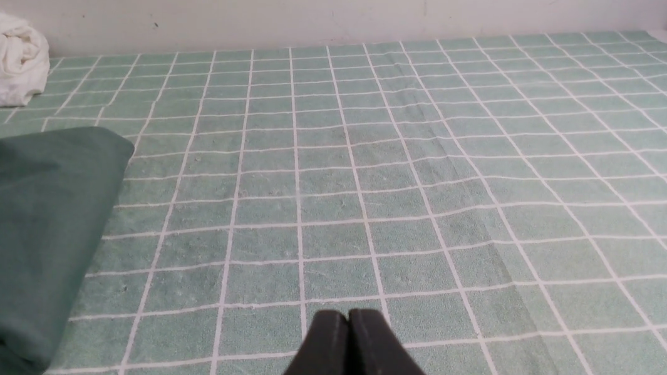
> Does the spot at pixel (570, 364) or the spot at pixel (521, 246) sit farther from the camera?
The spot at pixel (521, 246)
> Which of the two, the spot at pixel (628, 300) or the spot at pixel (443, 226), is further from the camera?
The spot at pixel (443, 226)
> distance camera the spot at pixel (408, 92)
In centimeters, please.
62.9 centimeters
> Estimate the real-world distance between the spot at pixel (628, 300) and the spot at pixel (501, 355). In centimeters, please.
9.6 centimeters
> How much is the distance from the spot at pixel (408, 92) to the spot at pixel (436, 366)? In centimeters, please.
38.4 centimeters
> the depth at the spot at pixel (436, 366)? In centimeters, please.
30.2 centimeters
